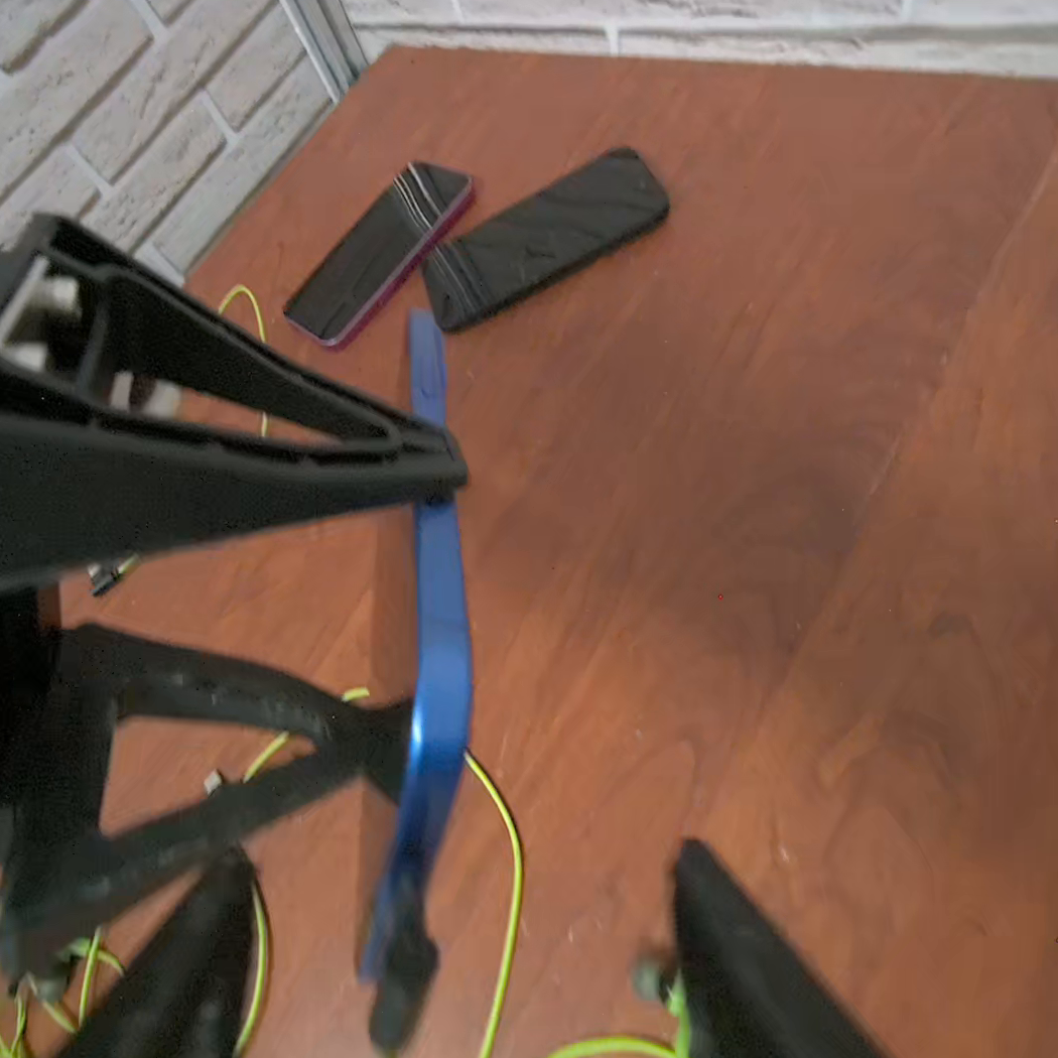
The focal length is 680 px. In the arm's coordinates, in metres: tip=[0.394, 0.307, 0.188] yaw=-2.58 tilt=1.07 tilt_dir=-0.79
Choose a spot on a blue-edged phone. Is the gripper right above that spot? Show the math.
Blue-edged phone: at (441, 639)
Spot straight below the gripper: (656, 927)
Gap right in the image ≈ 0.000 m
Gap up in the image ≈ 0.030 m
Image right, in the arm's axes = (cos(yaw), sin(yaw)) = (cos(-2.58), sin(-2.58)) = (-0.846, -0.533)
Image up, in the arm's axes = (-sin(yaw), cos(yaw)) = (0.533, -0.846)
Move = gap right × image right + gap up × image up = 0.000 × (-0.846, -0.533) + 0.030 × (0.533, -0.846) = (0.016, -0.025) m
Goal = tip + move = (0.394, 0.307) + (0.016, -0.025) = (0.410, 0.282) m
Length of the move = √(0.016² + (-0.025)²) = 0.030 m
Lined up (within 0.02 m)? 0.030 ≥ 0.02, so no
